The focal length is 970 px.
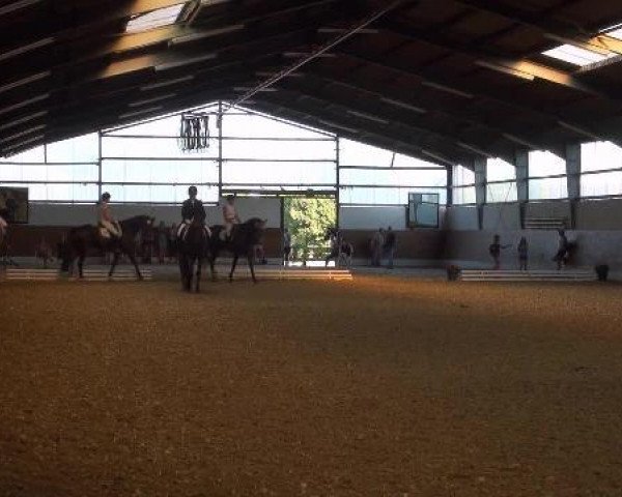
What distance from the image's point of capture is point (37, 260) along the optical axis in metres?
40.6

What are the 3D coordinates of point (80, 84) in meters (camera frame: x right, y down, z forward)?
(-6.26, -4.46, 26.30)

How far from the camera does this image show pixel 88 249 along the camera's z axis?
84.5ft

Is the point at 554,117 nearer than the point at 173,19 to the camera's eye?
No

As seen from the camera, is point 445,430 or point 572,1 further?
point 572,1

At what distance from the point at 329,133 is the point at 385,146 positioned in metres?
2.64

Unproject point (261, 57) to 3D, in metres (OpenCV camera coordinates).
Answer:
(-1.49, -5.79, 29.31)

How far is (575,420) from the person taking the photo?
6641 millimetres

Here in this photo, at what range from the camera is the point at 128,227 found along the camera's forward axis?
24.6 m

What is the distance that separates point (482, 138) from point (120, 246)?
783 inches

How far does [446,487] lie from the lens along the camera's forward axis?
4914 mm

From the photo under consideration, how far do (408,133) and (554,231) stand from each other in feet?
29.8

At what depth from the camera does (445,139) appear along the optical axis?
40438 mm

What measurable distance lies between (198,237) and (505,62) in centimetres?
1134

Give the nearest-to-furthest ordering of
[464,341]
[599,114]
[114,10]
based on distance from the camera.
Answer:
[464,341] < [114,10] < [599,114]

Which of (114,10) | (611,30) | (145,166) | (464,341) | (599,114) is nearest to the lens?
(464,341)

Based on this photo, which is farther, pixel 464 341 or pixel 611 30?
pixel 611 30

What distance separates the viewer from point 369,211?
44.4m

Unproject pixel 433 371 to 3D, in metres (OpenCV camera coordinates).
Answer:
(1.15, 1.15, 9.09)

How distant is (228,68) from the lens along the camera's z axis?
3136 cm

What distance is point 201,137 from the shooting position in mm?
30625

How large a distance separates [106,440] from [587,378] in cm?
469

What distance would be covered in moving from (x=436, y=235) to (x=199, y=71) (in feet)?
63.3
